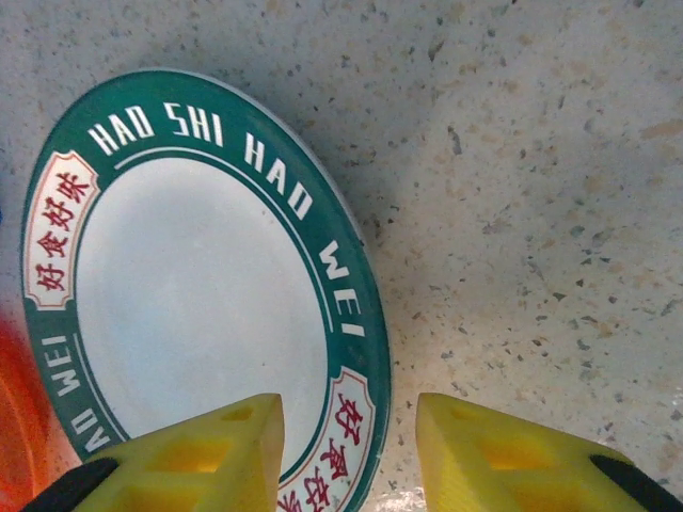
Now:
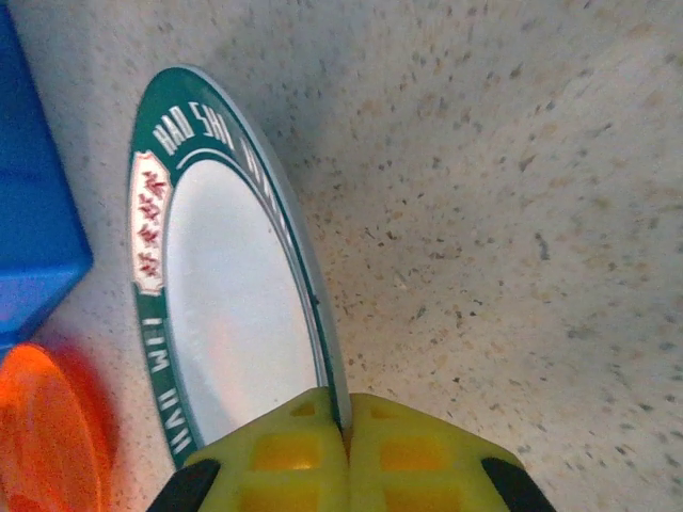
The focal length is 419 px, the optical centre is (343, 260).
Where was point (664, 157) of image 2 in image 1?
[570, 29]
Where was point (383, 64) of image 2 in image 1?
out of view
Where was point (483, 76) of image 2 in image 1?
out of view
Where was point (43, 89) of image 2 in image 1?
out of view
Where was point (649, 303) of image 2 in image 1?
[560, 188]
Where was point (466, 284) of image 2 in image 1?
[383, 190]
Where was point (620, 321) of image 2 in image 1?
[533, 210]
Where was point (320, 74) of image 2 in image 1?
out of view
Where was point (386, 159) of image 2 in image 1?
[295, 63]
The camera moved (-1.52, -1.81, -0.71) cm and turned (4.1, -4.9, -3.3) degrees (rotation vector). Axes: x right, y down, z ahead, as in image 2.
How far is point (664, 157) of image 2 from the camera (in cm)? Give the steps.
In image 1: (570, 29)
Lens distortion: small
Corrected for the turn = (570, 29) rotated by (-4.1, 4.9, 3.3) degrees = (622, 70)
Disparity in y = 70 - 157 = -87 px
Pixels from centre = 70 - 260 = -190 px
Depth = (focal length × move down - pixels from centre × move ahead) / disparity = (419 × (-1.81) - (-190) × (-0.71)) / (-87) = (-758.39 - 134.9) / (-87) = -893.29 / (-87) = 10.3 cm
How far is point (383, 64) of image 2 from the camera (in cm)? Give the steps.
In image 1: out of view, so can't triangulate
Depth ≈ 14.0 cm
